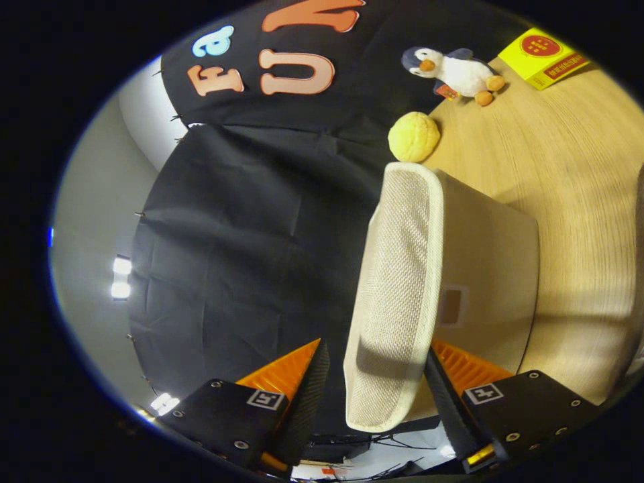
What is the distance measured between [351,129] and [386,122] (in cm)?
18.4

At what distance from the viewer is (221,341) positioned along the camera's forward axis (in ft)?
2.722

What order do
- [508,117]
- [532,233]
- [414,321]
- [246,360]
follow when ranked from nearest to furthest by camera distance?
[414,321], [532,233], [508,117], [246,360]

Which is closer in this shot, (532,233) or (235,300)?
(532,233)

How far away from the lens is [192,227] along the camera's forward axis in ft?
3.061

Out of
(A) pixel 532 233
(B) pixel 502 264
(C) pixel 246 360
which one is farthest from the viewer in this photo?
(C) pixel 246 360

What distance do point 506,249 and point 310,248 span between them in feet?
2.729

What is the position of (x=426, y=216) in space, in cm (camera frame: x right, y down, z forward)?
(5.9, -1.7, 11.4)

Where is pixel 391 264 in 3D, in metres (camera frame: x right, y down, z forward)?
(0.038, 0.015, 0.117)

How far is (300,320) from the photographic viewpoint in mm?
883

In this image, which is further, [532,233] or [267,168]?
[267,168]

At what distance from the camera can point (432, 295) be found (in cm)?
10.4

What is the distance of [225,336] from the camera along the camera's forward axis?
837mm

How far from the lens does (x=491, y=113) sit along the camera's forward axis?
269mm

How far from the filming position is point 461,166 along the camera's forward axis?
1.237ft

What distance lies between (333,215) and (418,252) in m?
0.899

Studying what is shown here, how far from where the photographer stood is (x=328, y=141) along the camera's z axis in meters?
1.010

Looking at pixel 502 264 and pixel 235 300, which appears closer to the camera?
pixel 502 264

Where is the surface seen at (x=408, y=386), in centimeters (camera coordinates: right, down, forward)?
(4.5, 9.8, 9.4)

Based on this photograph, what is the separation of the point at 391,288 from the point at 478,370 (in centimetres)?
7.2

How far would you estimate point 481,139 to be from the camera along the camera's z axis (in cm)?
30.7

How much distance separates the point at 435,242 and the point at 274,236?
0.890 m

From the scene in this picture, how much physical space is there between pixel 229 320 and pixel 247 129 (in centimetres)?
109.3
